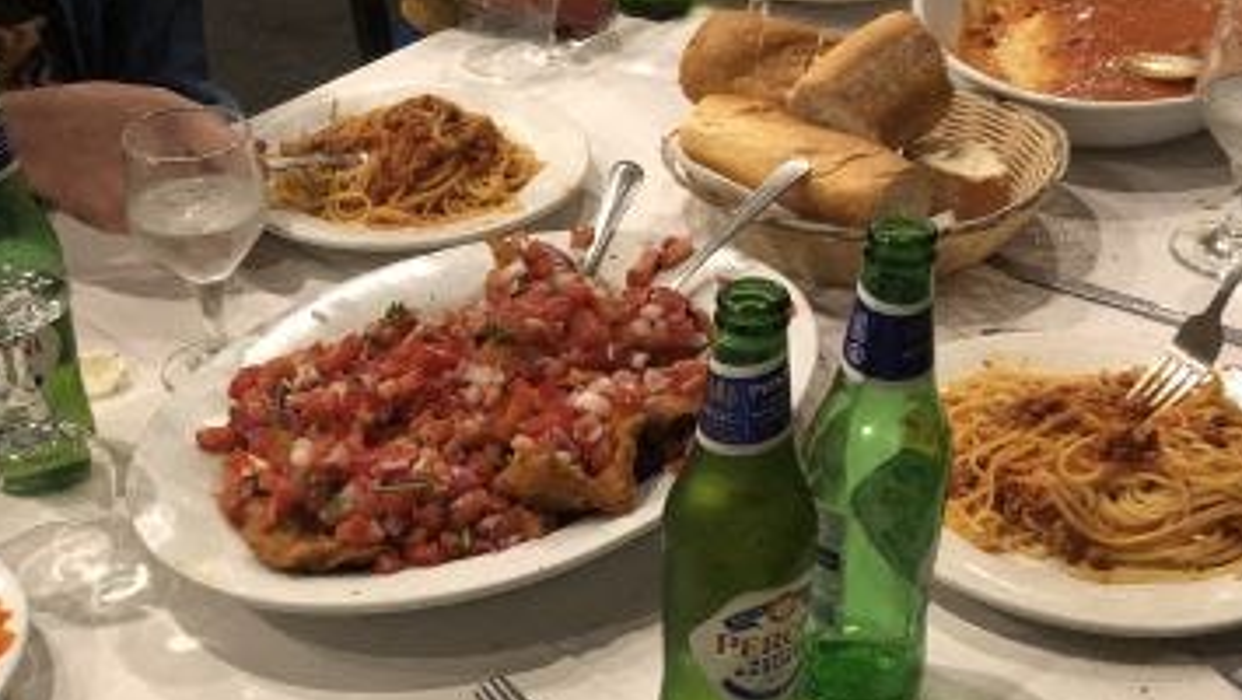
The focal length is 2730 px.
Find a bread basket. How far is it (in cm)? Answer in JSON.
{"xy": [956, 236], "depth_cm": 137.3}
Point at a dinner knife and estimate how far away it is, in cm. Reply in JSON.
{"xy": [1180, 316], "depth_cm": 139.1}
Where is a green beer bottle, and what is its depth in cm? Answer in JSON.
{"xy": [736, 565], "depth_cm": 105.7}
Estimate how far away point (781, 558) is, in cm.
105.1
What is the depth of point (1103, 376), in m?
1.295
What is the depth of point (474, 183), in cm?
153.0
